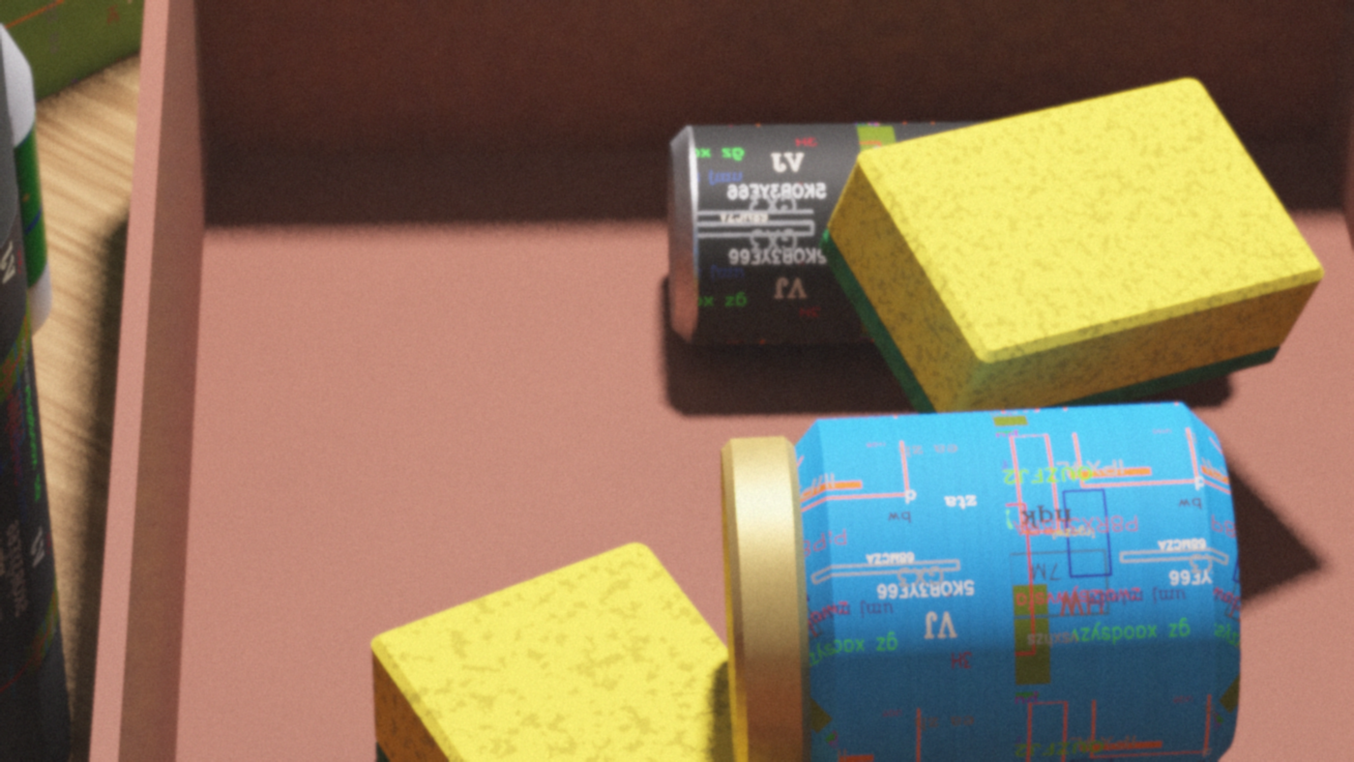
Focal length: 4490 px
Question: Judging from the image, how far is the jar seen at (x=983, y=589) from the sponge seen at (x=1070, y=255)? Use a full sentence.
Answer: A string stretched from the jar seen at (x=983, y=589) to the sponge seen at (x=1070, y=255) would measure 13.6cm.

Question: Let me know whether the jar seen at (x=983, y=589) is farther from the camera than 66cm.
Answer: Yes

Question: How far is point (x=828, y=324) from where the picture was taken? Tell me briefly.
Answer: The depth of point (x=828, y=324) is 108.0cm.

